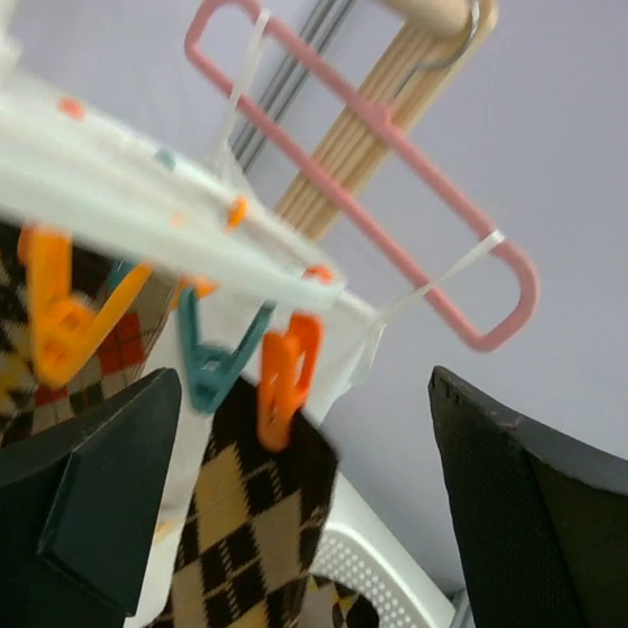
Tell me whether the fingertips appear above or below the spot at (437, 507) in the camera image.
above
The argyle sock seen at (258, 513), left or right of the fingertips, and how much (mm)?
left: 16
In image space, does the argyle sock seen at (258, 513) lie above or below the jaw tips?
below
